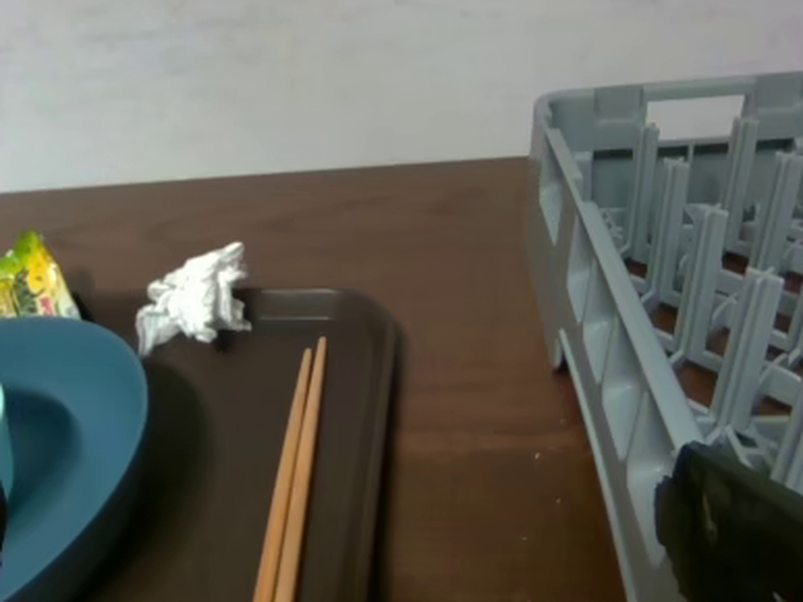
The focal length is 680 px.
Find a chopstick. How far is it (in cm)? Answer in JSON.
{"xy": [283, 534], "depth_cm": 28.1}
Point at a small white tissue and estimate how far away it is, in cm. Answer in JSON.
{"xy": [191, 308], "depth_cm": 40.6}
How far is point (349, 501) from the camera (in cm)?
29.7
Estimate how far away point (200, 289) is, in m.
0.40
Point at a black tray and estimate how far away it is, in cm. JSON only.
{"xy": [173, 584], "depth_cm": 27.1}
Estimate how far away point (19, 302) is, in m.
0.44
